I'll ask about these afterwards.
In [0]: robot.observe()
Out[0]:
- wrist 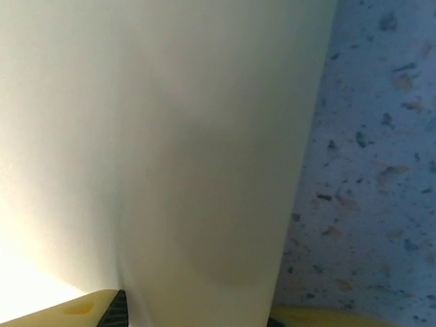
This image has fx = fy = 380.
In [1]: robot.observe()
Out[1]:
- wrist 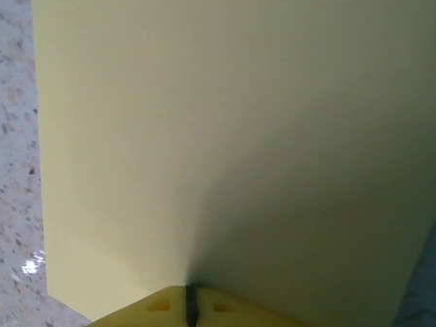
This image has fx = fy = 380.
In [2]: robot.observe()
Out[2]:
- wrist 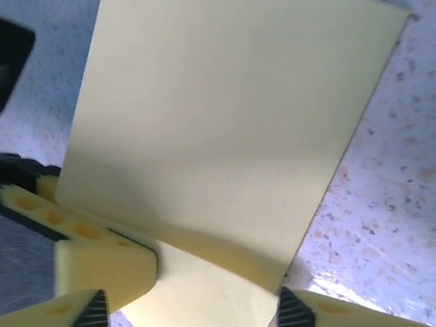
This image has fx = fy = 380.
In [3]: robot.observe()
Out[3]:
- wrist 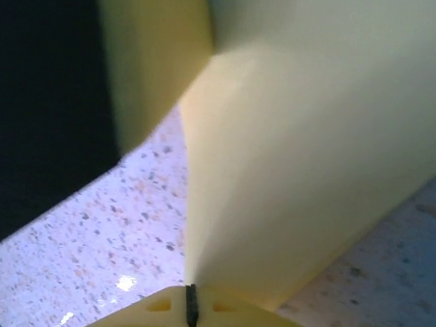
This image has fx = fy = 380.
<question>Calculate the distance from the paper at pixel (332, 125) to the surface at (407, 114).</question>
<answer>Approx. 1.3 centimeters</answer>
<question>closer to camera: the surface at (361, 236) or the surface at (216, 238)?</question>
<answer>The surface at (361, 236)</answer>
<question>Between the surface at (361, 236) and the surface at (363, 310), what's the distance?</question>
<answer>Approx. 1.7 centimeters</answer>
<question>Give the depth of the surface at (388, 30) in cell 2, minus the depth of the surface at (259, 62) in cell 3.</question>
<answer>3.8 centimeters</answer>
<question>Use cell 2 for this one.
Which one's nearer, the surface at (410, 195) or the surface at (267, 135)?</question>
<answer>The surface at (410, 195)</answer>
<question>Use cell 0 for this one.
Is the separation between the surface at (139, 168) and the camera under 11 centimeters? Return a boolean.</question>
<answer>True</answer>
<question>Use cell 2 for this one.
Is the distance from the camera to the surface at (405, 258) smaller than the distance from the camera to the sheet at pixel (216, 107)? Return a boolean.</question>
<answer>True</answer>
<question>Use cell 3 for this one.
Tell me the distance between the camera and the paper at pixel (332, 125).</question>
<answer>Approx. 7.3 centimeters</answer>
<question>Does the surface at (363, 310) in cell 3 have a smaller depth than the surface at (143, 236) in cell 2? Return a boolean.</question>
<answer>True</answer>
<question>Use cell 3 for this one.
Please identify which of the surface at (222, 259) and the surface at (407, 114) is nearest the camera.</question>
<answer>The surface at (407, 114)</answer>
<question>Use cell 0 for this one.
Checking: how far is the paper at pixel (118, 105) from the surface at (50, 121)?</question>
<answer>Approx. 1.6 centimeters</answer>
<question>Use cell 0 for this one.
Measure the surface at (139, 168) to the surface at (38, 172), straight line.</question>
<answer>Approx. 2.5 centimeters</answer>
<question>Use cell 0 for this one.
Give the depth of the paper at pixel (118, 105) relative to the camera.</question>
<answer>Approx. 6.7 centimeters</answer>
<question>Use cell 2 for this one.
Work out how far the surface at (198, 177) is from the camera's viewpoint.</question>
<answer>Approx. 15.1 centimeters</answer>
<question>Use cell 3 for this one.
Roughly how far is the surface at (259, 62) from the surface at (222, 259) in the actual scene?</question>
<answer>Approx. 5.1 centimeters</answer>
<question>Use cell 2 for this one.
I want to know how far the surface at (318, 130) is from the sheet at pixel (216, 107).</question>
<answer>Approx. 3.8 centimeters</answer>
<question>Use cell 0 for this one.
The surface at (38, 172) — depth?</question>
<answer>Approx. 7.9 centimeters</answer>
